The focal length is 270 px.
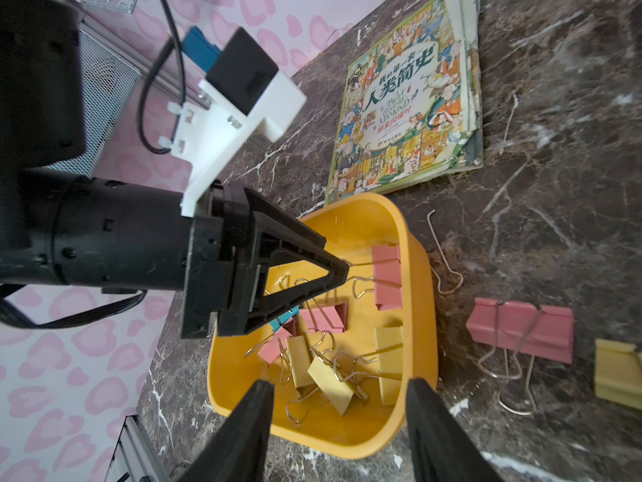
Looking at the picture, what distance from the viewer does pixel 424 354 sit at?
15.9cm

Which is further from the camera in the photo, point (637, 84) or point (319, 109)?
point (319, 109)

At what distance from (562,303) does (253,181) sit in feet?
1.650

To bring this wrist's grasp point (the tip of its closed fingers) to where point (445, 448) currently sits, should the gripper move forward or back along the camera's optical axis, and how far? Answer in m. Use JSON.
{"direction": "back", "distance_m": 0.032}

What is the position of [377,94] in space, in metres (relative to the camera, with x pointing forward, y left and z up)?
(0.339, -0.073, 0.172)

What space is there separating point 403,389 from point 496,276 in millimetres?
103

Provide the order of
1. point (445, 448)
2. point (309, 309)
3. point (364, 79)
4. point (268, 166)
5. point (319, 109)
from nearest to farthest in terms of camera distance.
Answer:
point (445, 448), point (309, 309), point (364, 79), point (319, 109), point (268, 166)

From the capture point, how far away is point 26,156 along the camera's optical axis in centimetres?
11.8

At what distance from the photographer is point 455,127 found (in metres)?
0.230

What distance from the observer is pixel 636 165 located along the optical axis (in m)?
0.148

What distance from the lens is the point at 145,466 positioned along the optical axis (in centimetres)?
48.3

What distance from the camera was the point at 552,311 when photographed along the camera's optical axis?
14.9 centimetres

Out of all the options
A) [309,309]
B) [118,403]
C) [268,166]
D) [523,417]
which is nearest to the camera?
[523,417]

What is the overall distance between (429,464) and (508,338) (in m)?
0.111

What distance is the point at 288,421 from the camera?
8.08 inches

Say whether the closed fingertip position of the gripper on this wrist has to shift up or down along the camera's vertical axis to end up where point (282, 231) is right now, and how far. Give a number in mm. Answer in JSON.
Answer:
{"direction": "up", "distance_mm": 56}

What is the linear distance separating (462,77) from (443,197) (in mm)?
102

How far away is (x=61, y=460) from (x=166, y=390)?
26.7 cm

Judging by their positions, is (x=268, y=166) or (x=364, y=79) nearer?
(x=364, y=79)

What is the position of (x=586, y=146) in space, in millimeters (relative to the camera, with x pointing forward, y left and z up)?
(168, -175, 58)

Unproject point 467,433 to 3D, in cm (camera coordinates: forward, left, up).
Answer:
(16.7, -9.4, -11.4)

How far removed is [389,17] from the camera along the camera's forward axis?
385 millimetres

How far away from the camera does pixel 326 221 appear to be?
246mm

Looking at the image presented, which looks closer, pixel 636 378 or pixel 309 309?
pixel 636 378

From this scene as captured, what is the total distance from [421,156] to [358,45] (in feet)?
0.911

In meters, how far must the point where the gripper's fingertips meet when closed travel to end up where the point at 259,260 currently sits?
0.083

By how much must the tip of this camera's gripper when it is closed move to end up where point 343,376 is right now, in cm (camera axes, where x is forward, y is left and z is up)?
(12.1, -1.3, -5.1)
